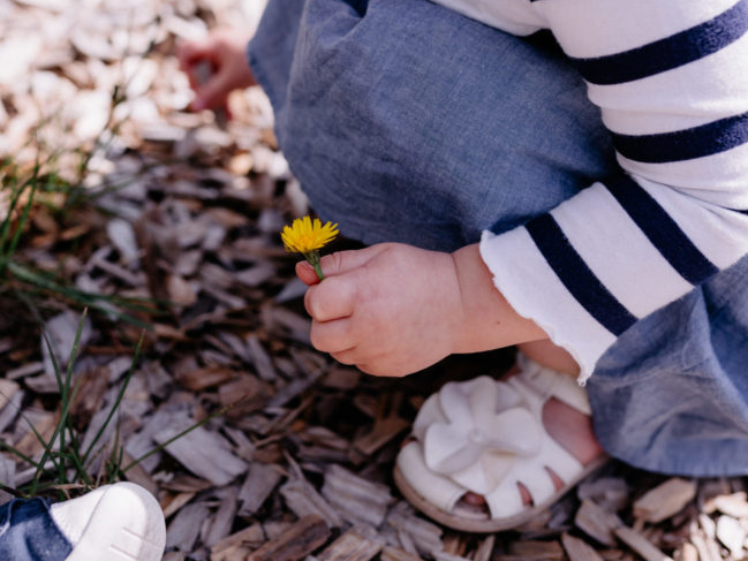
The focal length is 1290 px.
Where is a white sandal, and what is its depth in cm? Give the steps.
Location: (490, 449)
Edges: (405, 495), (587, 396)
Apparent size = √((587 - 405)² + (495 - 396)²) = 207 px
True size ≈ 10.0 cm
Depth = focal length · true size / apparent size = 1290 · 10.0 / 207 = 62.3 cm
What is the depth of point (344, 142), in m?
0.580
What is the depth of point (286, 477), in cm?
62.6
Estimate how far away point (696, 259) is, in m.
0.511
